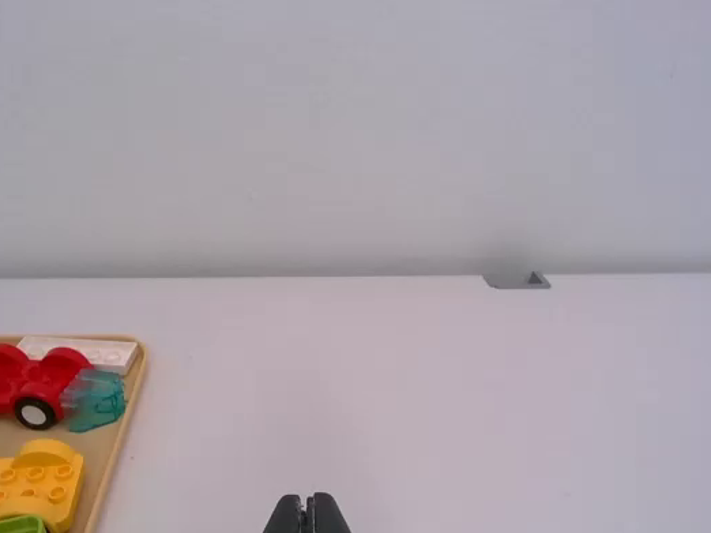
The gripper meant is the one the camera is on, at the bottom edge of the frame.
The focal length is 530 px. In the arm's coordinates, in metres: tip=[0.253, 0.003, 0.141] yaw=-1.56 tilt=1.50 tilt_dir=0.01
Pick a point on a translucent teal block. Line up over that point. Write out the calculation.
Translucent teal block: at (94, 400)
Going straight down, the gripper lands: below the picture
Gap right in the picture ≈ -0.140 m
Gap up in the picture ≈ 0.225 m
Picture right, in the arm's axes = (cos(yaw), sin(yaw)) = (cos(-1.56), sin(-1.56)) = (0.011, -1.000)
Picture up, in the arm's axes = (-sin(yaw), cos(yaw)) = (1.000, 0.011)
Move = gap right · picture right + gap up · picture up = -0.140 · (0.011, -1.000) + 0.225 · (1.000, 0.011) = (0.223, 0.142) m
Target = tip + move = (0.253, 0.003) + (0.223, 0.142) = (0.476, 0.145) m
Distance to move = √(0.223² + 0.142²) = 0.264 m
Already lined up (within 0.02 m)? 0.264 ≥ 0.02, so no
